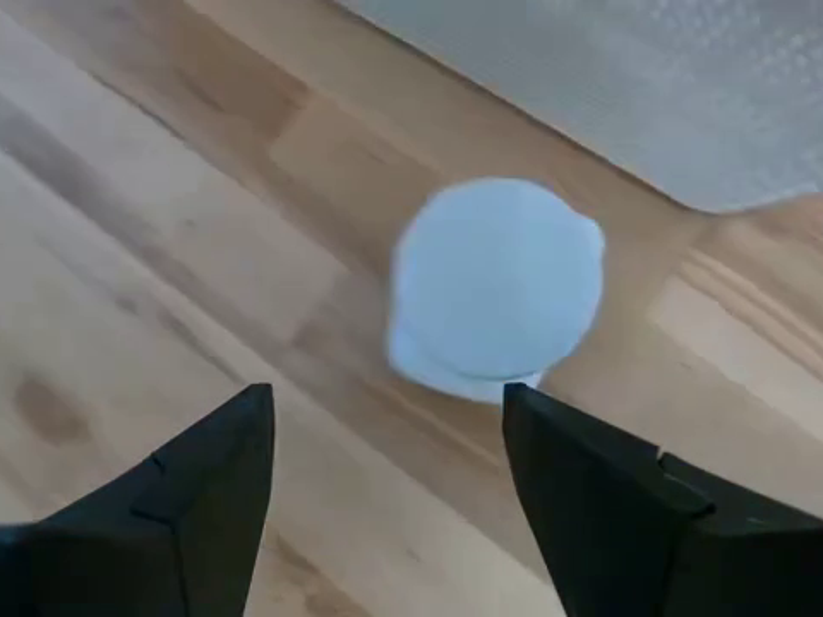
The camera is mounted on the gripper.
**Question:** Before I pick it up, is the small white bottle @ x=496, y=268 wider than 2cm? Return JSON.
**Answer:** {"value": true}

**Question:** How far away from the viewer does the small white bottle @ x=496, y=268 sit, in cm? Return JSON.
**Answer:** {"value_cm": 11.0}

